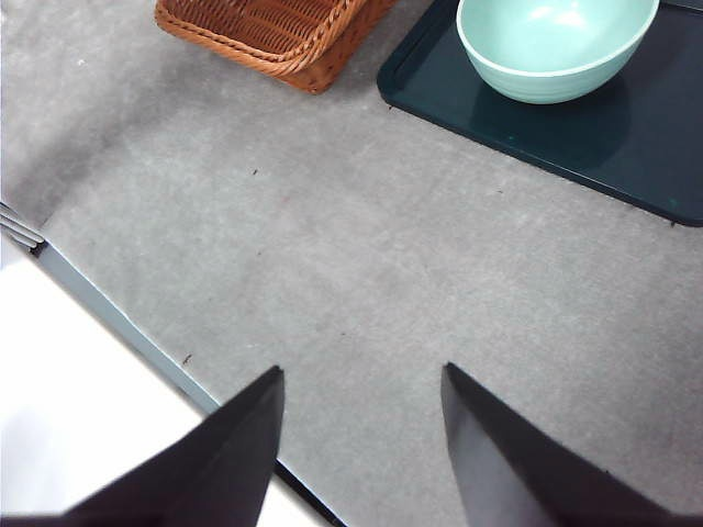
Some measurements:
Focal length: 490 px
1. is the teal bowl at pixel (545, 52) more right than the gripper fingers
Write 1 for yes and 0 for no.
1
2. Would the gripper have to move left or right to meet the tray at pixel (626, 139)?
right
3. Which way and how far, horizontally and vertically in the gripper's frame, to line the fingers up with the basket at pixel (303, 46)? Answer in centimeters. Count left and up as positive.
[4.1, 8.7]
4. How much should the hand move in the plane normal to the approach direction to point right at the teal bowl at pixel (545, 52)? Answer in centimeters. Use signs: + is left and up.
[-13.5, 8.4]
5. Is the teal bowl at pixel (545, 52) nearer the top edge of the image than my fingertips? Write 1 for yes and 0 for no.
1
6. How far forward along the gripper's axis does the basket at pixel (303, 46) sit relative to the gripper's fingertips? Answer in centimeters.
28.8
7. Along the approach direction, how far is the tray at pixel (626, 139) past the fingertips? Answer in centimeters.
22.6
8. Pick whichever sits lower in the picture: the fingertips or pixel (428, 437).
pixel (428, 437)
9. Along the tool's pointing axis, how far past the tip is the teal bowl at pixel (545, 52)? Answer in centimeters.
29.2
